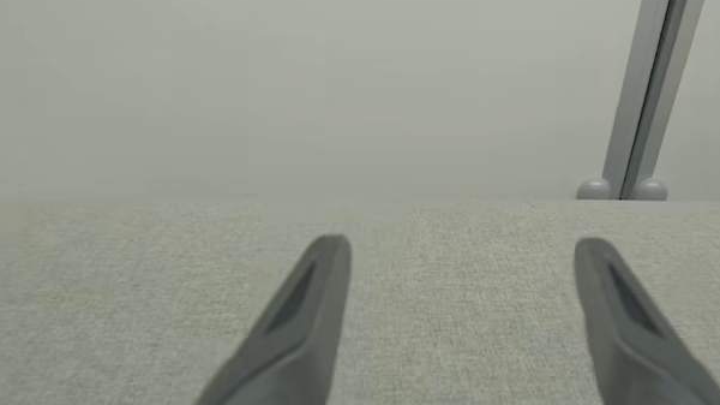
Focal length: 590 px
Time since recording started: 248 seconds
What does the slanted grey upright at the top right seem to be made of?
It seems to be made of metal.
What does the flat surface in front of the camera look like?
It is a bare, light grey surface with a fine, fabric-like texture.
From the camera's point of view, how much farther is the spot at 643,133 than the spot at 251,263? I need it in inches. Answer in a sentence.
Relative to the spot at 251,263, the spot at 643,133 is further back by 12.8 inches.
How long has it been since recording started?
It has been 248 seconds since recording started.
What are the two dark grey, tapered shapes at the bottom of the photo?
They look like the two fingers of the gripper that the camera is mounted on.
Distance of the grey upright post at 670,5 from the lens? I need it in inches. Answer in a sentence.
From the viewpoint of this photo, the grey upright post at 670,5 is 22.4 inches away.
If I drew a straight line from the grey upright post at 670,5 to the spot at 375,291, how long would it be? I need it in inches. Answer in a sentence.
The direct distance between the grey upright post at 670,5 and the spot at 375,291 works out to 19.5 inches.
